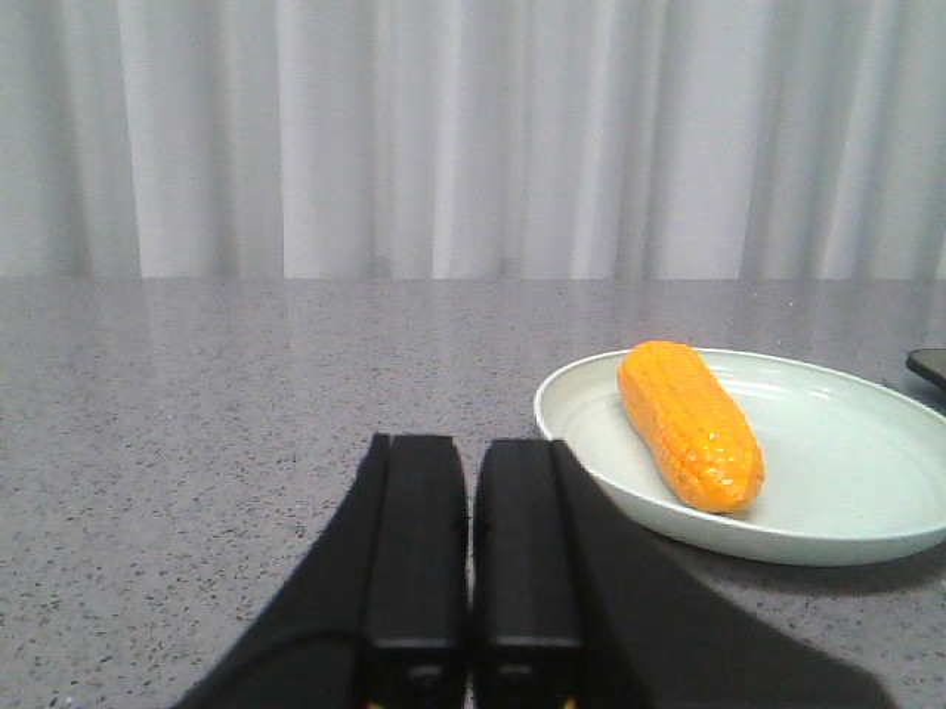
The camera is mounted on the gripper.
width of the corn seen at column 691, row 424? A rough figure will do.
4 centimeters

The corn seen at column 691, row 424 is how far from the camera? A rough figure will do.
32 centimeters

